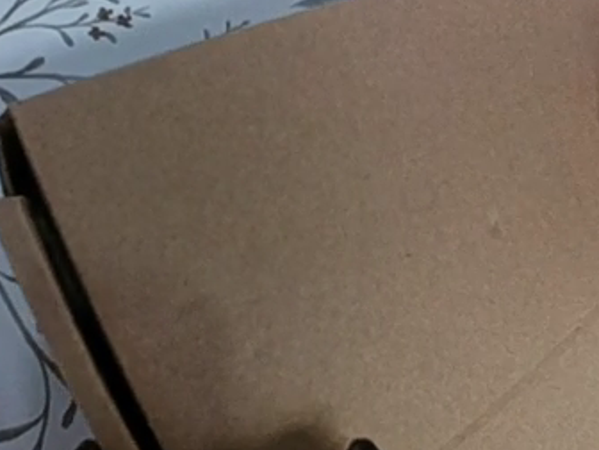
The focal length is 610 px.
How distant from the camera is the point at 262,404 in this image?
0.097 m

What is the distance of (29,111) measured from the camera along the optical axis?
0.088 m

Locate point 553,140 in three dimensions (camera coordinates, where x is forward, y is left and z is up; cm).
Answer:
(14.0, -6.3, 1.9)

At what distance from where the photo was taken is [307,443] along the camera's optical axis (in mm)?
99

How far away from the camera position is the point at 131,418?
9.1cm

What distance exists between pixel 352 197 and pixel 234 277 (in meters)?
0.027

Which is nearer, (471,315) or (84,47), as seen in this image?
(471,315)

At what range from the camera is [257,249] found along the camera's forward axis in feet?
0.330

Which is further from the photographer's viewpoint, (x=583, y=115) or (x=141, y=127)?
(x=583, y=115)

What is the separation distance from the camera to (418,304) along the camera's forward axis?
0.114 meters

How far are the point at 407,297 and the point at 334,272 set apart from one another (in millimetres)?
16

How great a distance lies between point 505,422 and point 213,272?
70 mm

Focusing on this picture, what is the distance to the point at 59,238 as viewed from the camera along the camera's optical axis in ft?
0.287

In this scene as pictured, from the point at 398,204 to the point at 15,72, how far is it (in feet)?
0.313

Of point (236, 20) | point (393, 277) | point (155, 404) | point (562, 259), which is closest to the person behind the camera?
point (155, 404)

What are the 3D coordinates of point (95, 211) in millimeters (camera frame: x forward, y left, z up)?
(89, 31, 2)

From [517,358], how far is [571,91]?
7.1 centimetres

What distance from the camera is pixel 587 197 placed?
14.2 centimetres

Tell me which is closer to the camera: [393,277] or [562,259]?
[393,277]

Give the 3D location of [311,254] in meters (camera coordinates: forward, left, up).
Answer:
(0.105, -0.002, -0.005)

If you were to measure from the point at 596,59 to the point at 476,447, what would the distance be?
0.361ft

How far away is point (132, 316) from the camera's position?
0.089m

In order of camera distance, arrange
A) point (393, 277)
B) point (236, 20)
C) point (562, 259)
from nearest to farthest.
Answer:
point (393, 277)
point (562, 259)
point (236, 20)
